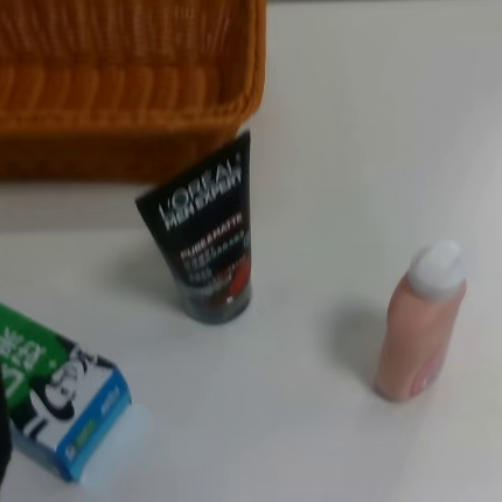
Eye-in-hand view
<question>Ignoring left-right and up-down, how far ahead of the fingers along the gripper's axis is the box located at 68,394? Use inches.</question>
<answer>9 in from the fingertips.</answer>
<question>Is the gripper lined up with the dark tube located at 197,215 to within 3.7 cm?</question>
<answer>Nope</answer>
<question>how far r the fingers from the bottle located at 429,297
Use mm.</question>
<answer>The fingertips are 258 mm from the bottle located at 429,297.</answer>
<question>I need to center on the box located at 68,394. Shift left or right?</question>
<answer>Going by the photo, left.</answer>
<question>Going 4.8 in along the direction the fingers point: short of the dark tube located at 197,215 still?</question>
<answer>Yep</answer>
